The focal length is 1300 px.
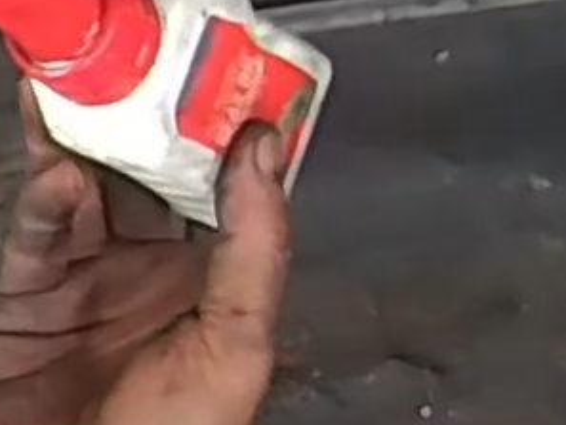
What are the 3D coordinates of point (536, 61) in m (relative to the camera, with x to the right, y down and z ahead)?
(0.125, -0.075, 0.688)

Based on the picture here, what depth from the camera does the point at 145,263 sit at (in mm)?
368

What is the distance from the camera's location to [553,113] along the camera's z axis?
0.687m

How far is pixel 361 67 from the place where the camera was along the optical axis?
26.34 inches

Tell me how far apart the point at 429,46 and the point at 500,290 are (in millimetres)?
130

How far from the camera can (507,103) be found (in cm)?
68.1

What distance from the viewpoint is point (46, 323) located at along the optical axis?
35.0 centimetres

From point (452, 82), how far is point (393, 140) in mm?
41

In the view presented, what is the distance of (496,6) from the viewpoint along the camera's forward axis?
68.1 cm

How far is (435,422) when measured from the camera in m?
0.689

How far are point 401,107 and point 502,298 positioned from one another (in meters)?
0.113

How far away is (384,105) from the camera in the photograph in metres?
0.671

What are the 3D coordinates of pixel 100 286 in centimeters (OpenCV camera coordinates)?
(-5.0, 2.1, 35.9)

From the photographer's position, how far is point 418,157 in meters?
0.675

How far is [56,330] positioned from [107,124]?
79 millimetres

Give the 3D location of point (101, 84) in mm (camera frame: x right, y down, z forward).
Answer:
(-39, -28, 281)

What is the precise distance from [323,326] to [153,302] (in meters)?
0.318
